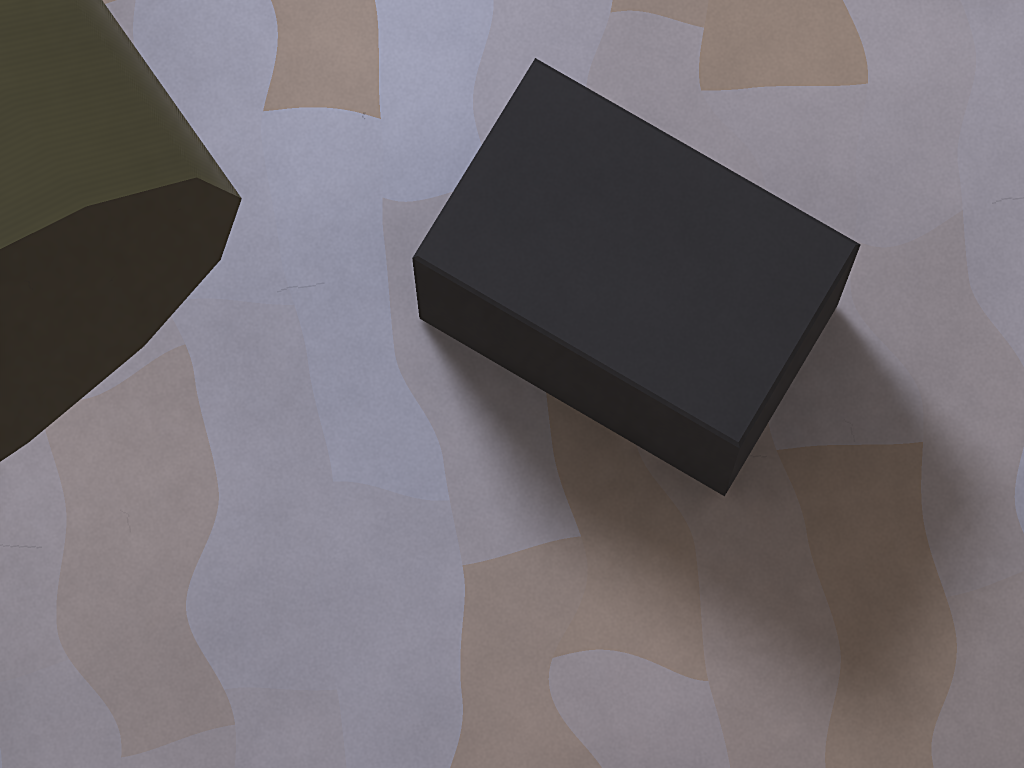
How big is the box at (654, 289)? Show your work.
Actual span ≈ 7.9 cm
Edges: (462, 178), (796, 372)
Apparent span = √((796 - 462)² + (372 - 178)²) = 386 px
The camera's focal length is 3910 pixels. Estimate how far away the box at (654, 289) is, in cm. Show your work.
Distance = focal length × actual span / apparent span = 3910 × 7.9 / 386 = 80.0 cm
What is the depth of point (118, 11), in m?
0.84
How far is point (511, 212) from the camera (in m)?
0.77
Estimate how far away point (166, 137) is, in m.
0.39
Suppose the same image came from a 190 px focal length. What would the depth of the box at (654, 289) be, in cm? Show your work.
Distance = focal length × actual span / apparent span = 190 × 7.9 / 386 = 3.9 cm
